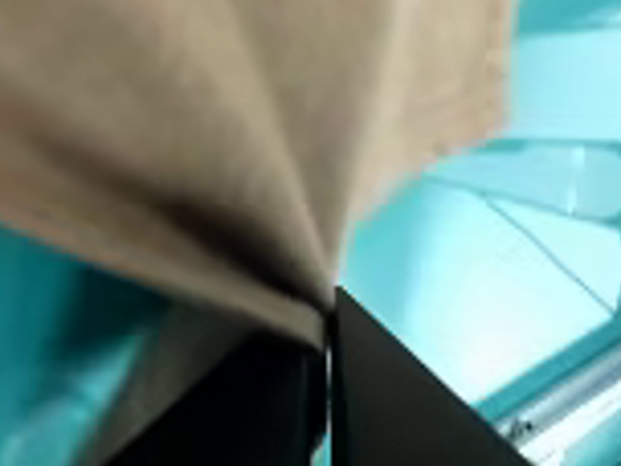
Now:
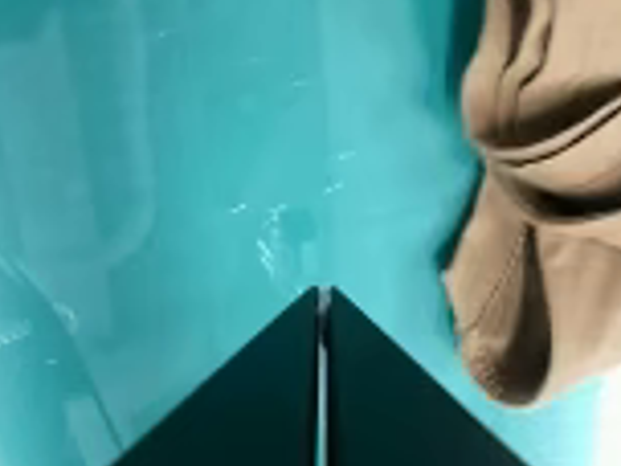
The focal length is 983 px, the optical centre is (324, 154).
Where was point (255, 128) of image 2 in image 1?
out of view
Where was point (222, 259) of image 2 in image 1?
out of view
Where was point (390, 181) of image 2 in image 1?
out of view
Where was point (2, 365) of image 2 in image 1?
out of view
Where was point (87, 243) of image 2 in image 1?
out of view
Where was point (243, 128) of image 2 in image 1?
out of view
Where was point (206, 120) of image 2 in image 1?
out of view
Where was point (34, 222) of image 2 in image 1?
out of view
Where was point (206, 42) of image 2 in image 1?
out of view
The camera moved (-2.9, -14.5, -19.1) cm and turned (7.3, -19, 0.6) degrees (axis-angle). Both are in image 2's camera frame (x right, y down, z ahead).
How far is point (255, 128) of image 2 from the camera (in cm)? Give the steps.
In image 1: out of view, so can't triangulate
Depth by eye ≈ 31.0 cm
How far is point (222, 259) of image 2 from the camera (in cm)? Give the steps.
In image 1: out of view, so can't triangulate
Depth by eye ≈ 32.2 cm
